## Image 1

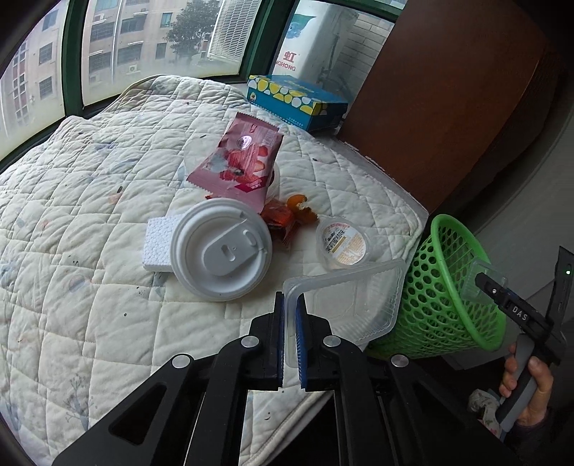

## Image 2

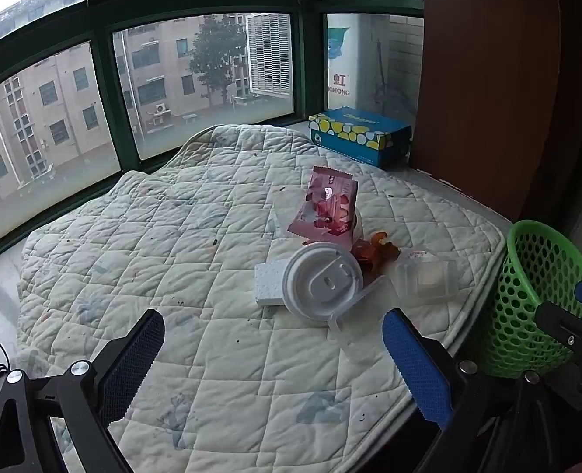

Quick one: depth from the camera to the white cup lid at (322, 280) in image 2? ~28.5 cm
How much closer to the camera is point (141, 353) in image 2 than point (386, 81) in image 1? 26.0 cm
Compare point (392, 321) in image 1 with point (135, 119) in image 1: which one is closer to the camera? point (392, 321) in image 1
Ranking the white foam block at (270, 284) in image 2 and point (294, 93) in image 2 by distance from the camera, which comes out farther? point (294, 93) in image 2
